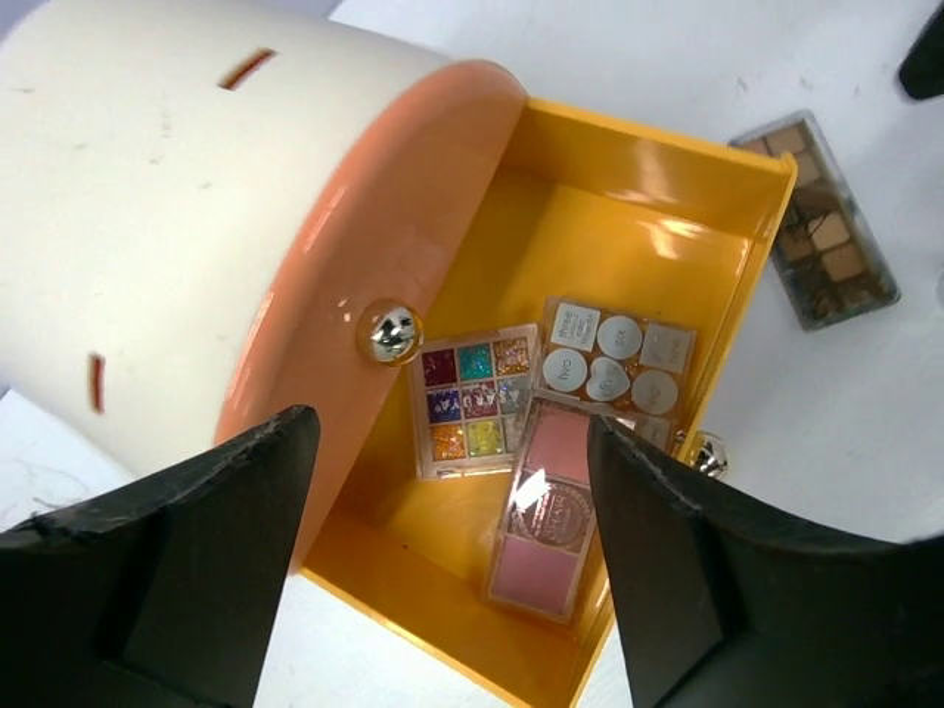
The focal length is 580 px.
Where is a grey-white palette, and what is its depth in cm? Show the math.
Position in the image: (618, 359)
Edges: (543, 357), (682, 389)
Span in pixels = √((682 − 543)² + (389 − 357)²) = 143 px
Actual span ≈ 6.3 cm
Depth = focal length × actual span ÷ span in pixels = 580 × 6.3 ÷ 143 = 25.6 cm
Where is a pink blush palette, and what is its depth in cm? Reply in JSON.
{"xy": [553, 509], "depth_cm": 25.9}
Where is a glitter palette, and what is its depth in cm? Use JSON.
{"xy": [475, 400], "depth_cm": 29.0}
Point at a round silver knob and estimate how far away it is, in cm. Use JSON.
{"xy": [391, 332], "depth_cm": 19.0}
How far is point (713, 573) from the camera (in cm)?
7.1
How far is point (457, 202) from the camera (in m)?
0.21
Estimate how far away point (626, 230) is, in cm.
28.5
